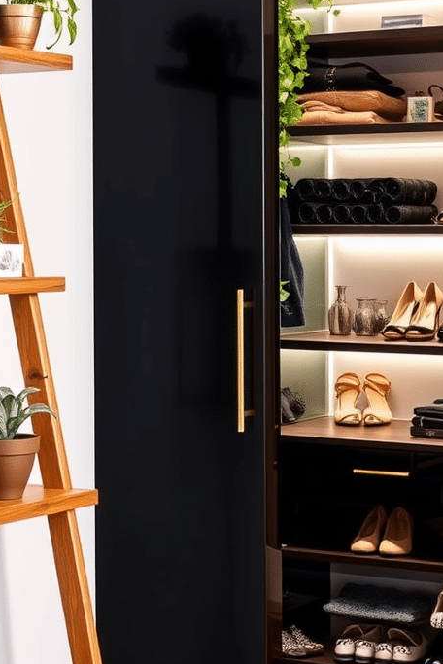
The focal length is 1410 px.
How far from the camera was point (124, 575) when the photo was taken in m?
3.30

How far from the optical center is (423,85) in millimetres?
4799

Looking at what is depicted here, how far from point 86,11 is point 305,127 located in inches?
55.8

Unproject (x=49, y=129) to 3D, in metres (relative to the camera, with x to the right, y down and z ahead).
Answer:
(-0.39, -0.45, 3.18)

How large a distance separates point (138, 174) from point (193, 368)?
1.54ft

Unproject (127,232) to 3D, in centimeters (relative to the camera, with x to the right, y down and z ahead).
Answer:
(-22, -23, 328)

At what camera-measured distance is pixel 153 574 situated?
3.26m

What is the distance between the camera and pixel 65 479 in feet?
9.42

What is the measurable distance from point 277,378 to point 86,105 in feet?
2.57

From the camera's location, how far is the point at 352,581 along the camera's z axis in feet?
16.0

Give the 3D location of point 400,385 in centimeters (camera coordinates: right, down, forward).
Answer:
(62, 19, 489)

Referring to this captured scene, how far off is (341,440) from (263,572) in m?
1.42

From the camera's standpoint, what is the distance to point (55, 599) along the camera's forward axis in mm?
3195

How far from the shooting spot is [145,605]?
327cm

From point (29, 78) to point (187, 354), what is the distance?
0.71 metres

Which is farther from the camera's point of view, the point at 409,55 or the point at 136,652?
the point at 409,55

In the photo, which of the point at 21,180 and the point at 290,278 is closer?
the point at 21,180

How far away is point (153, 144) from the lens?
127 inches

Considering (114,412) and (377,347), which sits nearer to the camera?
(114,412)

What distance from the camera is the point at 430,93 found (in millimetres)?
4744

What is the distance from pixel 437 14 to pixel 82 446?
2273 millimetres
